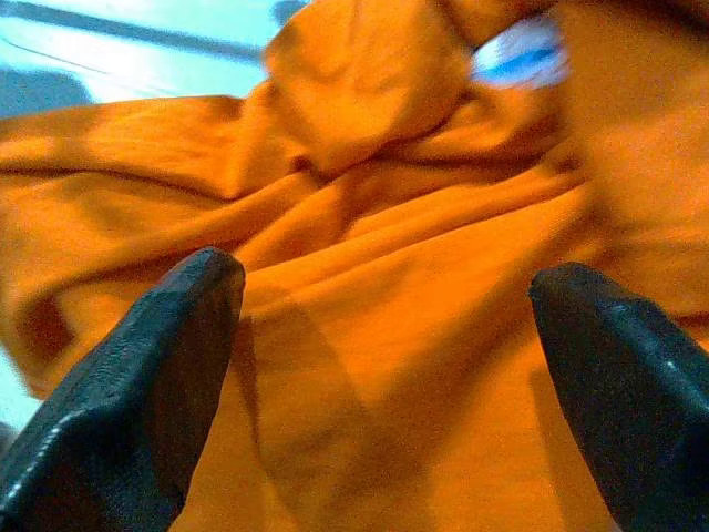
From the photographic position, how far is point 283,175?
0.14 meters

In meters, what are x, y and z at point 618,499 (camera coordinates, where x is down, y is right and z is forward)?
(0.037, 0.041, 0.069)

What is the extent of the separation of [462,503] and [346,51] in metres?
0.13

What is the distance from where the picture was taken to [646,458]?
64 mm

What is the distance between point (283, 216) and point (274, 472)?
0.221 ft

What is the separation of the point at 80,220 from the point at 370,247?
76mm

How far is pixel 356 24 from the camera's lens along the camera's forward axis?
13.7 cm

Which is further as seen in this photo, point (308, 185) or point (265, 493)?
point (308, 185)

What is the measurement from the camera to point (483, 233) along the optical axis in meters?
0.12

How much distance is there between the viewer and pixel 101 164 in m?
0.12

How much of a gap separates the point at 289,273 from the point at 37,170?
83mm

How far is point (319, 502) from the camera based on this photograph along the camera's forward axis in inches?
3.83

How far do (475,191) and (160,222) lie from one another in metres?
0.09

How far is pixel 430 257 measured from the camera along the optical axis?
11.5cm

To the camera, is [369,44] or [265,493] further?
[369,44]

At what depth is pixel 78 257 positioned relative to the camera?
0.360 feet

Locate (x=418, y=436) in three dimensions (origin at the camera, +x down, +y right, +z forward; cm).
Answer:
(4.0, 1.4, 10.2)

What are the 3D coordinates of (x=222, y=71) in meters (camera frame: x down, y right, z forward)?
(-0.084, -0.059, 0.197)

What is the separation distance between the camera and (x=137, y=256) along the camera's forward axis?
112mm

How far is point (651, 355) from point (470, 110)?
0.306ft
